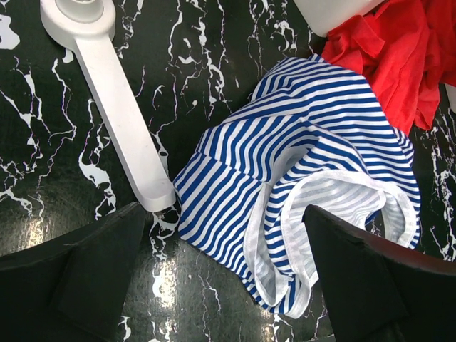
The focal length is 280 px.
the red garment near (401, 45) horizontal side vs hand: right
tool tip to the red garment along axis (cm): 27.2
